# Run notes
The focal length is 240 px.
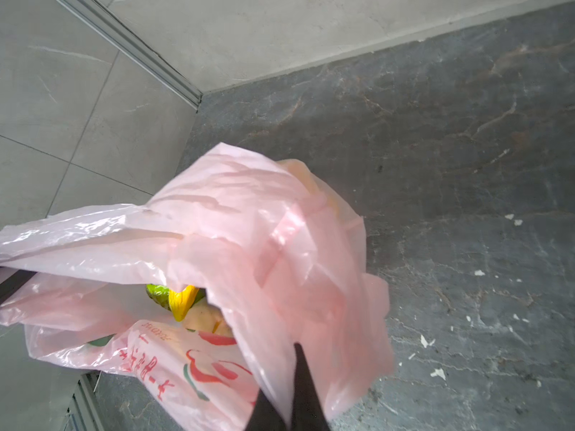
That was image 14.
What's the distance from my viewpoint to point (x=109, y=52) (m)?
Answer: 0.547 metres
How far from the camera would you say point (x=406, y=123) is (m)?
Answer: 0.292 metres
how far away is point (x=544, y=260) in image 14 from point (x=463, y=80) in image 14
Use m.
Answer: 0.191 metres
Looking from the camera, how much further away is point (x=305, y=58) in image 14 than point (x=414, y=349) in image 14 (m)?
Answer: 0.205 metres
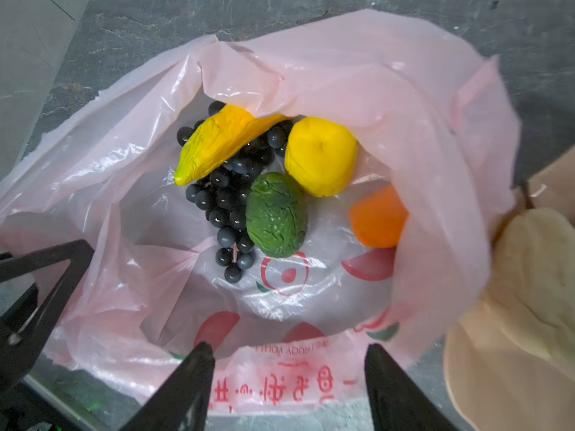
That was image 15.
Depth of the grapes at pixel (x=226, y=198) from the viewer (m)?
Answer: 0.230 metres
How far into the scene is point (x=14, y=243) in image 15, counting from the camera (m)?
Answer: 0.168 metres
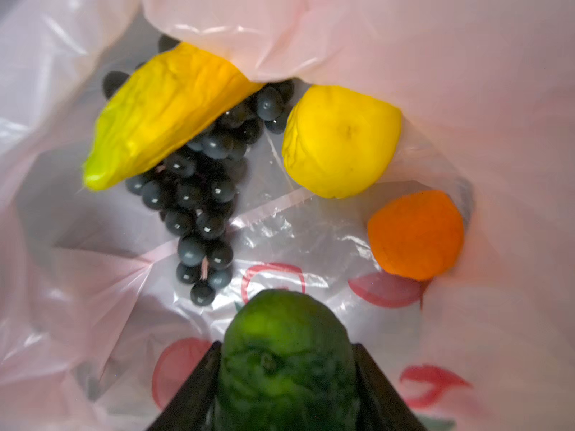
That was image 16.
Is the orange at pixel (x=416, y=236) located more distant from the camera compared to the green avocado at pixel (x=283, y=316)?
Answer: yes
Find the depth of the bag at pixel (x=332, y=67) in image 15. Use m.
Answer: 0.128 metres
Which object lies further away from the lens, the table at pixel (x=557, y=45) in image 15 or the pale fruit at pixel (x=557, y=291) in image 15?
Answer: the table
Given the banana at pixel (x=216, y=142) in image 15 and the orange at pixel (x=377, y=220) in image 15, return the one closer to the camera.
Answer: the banana
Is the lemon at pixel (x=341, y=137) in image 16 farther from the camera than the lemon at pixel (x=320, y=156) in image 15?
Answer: no
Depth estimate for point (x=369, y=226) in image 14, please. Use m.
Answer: 0.283 metres
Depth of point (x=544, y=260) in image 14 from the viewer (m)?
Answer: 0.193 metres
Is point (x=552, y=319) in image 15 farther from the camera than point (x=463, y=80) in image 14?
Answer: no
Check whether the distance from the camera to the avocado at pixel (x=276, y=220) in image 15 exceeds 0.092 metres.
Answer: yes
